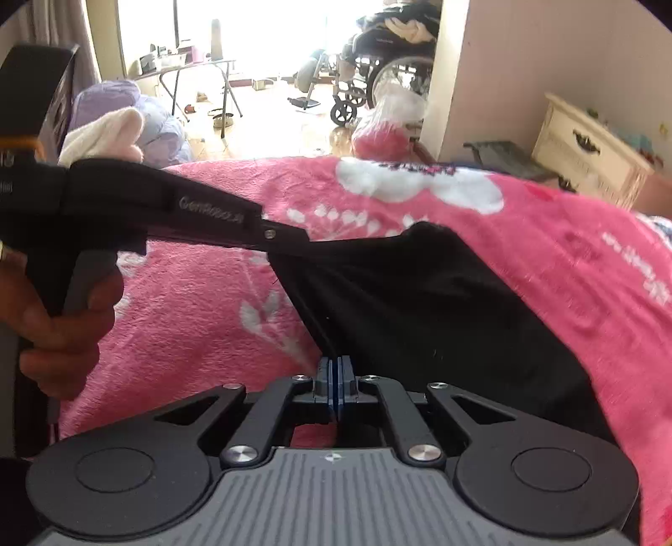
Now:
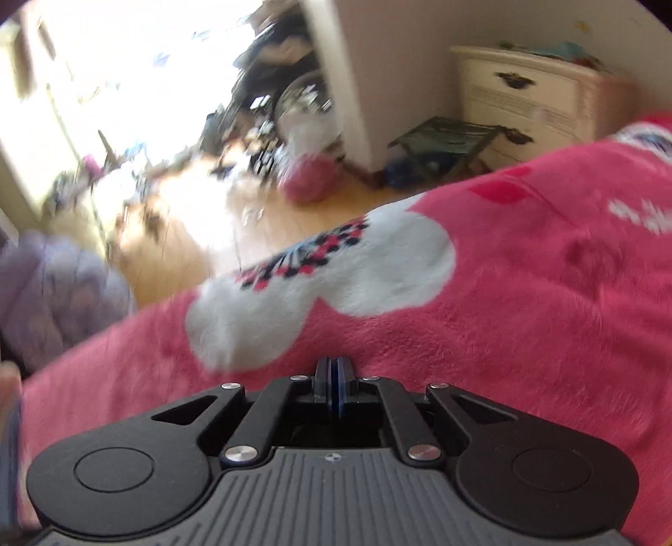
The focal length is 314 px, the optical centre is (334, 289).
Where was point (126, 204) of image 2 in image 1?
[199, 95]
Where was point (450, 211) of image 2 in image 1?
[507, 186]
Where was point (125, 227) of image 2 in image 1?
[192, 116]
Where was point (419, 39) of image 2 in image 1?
[524, 74]
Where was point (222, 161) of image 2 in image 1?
[308, 96]
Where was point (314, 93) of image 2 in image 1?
[412, 76]
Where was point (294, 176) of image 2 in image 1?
[369, 135]
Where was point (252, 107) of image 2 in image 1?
[357, 63]
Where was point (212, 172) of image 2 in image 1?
[294, 102]
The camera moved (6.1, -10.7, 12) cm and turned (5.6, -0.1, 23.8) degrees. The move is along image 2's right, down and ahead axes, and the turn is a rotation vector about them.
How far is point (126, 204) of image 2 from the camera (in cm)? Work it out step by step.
In image 1: (199, 95)
Lens distortion: too large to triangulate
Depth by eye ≈ 197.8 cm
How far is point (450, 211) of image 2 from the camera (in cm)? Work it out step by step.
In image 1: (507, 186)
Lens distortion: too large to triangulate
Depth by eye ≈ 21.4 cm
